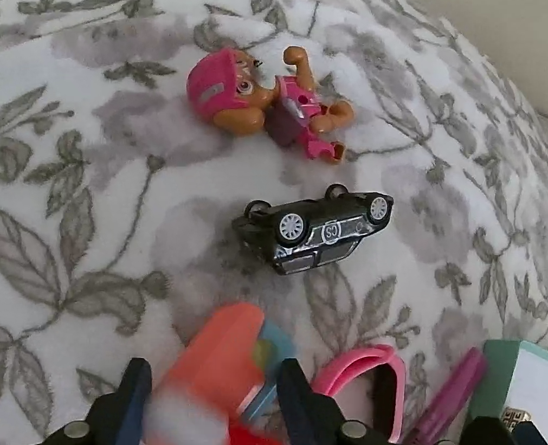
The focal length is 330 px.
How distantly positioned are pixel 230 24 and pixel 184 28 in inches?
1.02

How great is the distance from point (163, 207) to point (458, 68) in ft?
0.974

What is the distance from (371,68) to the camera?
20.8 cm

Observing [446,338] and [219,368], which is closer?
[219,368]

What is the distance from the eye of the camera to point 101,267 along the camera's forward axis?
12.5cm

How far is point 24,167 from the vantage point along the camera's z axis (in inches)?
4.89

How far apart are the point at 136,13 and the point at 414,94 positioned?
19.2 centimetres

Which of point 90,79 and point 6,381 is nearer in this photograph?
point 6,381

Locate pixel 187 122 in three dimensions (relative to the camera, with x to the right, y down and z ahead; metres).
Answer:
(-0.040, -0.050, 0.156)

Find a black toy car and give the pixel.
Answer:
[315, 231]

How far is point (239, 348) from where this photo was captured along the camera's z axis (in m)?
0.114

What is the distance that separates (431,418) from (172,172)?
18.8cm

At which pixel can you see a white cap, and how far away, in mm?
(187, 429), 91 mm

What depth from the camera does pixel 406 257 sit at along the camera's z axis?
0.174 m

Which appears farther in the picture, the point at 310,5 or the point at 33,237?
the point at 310,5

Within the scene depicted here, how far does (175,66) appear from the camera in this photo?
16.4cm

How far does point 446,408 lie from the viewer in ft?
0.499

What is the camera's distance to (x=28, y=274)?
0.113 metres

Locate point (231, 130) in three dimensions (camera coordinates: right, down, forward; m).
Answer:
(-0.018, -0.043, 0.150)
